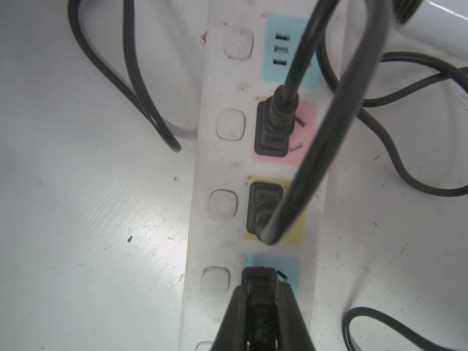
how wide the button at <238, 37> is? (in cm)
1.6cm
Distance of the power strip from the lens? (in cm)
11.3cm
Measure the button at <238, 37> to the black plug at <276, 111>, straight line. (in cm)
5.8cm
